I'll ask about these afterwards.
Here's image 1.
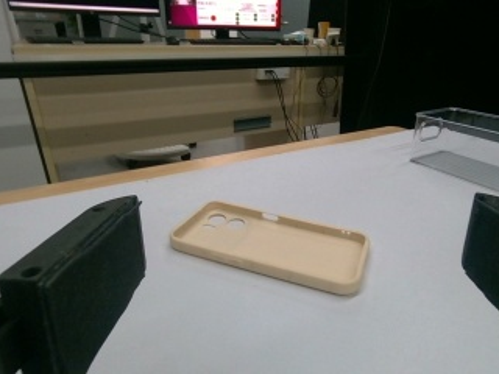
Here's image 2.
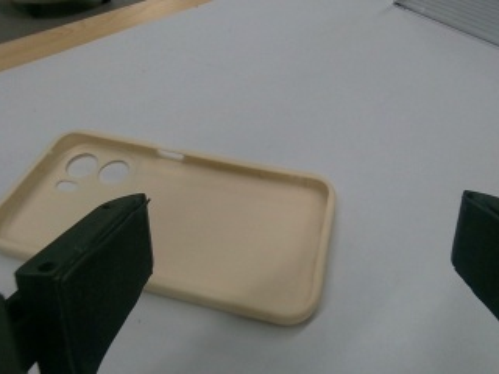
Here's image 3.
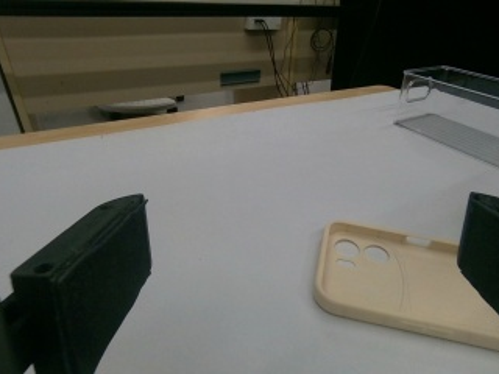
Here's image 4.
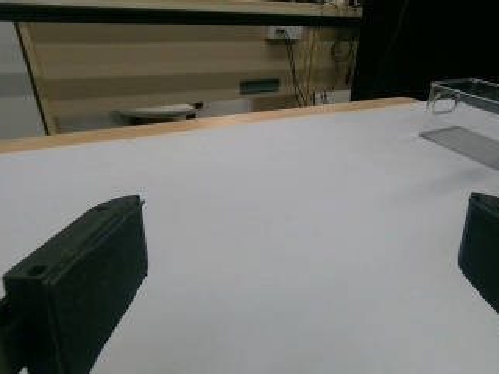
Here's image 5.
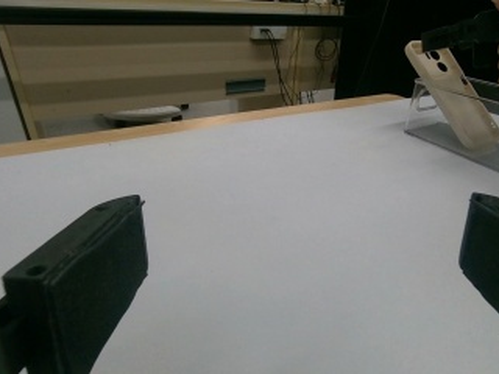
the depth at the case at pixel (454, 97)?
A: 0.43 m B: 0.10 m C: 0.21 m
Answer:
A
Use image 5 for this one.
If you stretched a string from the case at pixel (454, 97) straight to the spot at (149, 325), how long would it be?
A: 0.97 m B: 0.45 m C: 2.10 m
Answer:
B
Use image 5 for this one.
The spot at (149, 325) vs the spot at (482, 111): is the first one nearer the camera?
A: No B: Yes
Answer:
B
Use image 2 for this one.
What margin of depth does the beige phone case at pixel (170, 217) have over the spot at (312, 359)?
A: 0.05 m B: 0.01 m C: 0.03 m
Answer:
A
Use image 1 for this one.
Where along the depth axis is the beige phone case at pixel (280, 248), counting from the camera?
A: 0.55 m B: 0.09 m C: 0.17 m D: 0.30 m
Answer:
D
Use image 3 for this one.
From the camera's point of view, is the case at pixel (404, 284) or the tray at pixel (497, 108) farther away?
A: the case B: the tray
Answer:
B
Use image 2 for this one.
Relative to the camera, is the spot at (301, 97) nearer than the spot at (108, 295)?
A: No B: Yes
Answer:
A
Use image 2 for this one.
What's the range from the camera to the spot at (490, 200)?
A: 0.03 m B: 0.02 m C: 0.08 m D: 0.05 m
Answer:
C
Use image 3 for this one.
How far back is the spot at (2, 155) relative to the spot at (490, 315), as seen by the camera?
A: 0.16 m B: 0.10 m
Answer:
A
